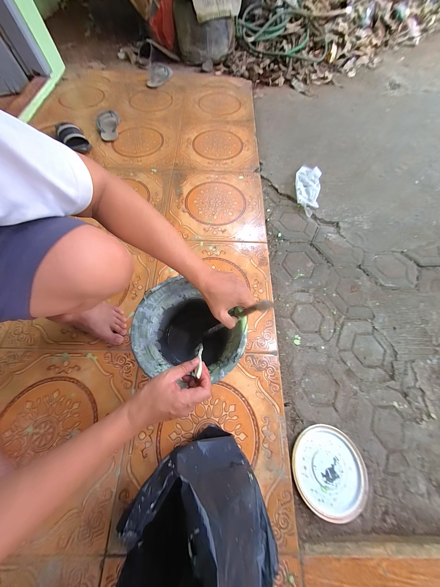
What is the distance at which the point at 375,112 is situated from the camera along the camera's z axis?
42.76 inches

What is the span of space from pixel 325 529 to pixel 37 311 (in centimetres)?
72.2

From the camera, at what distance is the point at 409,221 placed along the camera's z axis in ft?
2.602

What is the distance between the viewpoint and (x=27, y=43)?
101.5cm

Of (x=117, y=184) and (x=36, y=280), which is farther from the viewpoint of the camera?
(x=117, y=184)

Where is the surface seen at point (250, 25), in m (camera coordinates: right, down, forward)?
(0.212, -1.861, 1.294)

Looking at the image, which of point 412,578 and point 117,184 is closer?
point 117,184

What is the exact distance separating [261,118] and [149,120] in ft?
2.070

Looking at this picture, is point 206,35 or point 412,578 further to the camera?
point 206,35

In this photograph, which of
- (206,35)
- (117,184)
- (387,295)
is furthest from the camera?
(206,35)

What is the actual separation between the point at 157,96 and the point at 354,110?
116.8cm

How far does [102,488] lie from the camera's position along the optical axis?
1.380ft

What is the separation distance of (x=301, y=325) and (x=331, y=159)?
34.64 inches

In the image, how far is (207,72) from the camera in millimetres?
1258

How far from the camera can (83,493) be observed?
0.416 metres

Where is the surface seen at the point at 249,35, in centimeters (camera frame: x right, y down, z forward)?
(20.4, -178.5, 129.0)

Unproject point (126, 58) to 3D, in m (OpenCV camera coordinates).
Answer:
(-0.688, -1.727, 1.372)

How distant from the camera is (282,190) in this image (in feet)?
2.791

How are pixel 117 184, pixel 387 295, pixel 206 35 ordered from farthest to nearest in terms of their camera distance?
pixel 206 35 → pixel 387 295 → pixel 117 184

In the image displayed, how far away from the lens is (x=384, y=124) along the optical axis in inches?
41.67

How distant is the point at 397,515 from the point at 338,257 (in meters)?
0.719

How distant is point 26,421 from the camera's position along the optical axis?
0.465m

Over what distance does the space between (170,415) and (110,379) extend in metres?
0.308
